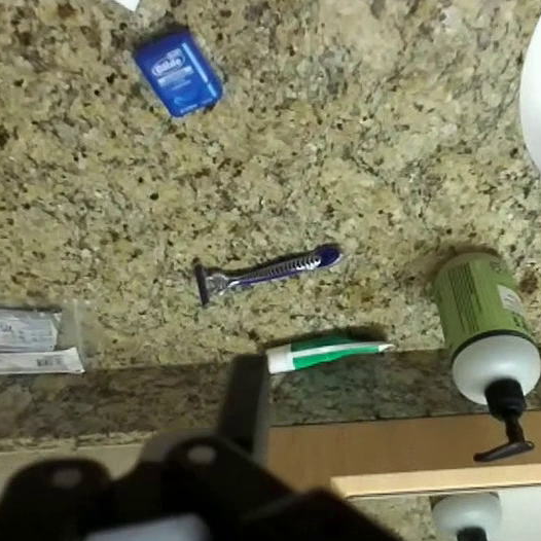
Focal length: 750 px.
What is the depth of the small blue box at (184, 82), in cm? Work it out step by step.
Actual size ≈ 5.1 cm
Edges: (157, 39), (201, 107)
Size in the image = √((201 − 157)² + (107 − 39)²) = 81 px
Distance from the camera = focal length × actual size / size in the image = 750 × 5.1 / 81 = 47.2 cm
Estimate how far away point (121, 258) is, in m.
0.629
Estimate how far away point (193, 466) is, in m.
0.111
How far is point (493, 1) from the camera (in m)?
0.493
